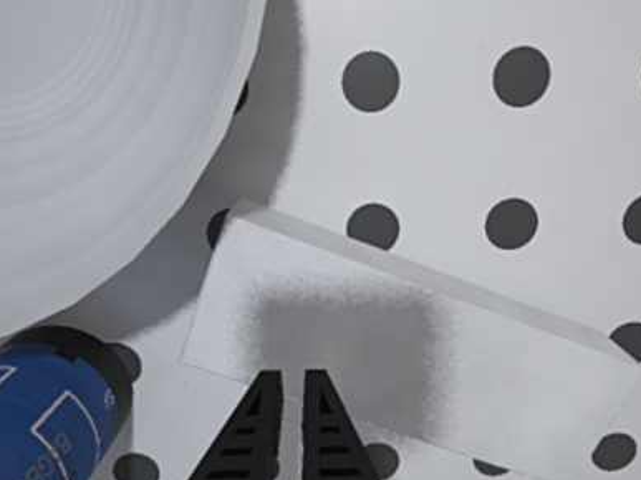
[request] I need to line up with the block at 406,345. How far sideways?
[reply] 3.2 centimetres to the right
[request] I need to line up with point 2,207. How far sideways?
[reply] 8.8 centimetres to the left
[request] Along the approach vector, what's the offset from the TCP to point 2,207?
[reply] About 4.9 centimetres
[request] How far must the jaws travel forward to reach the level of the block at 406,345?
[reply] About 2.9 centimetres
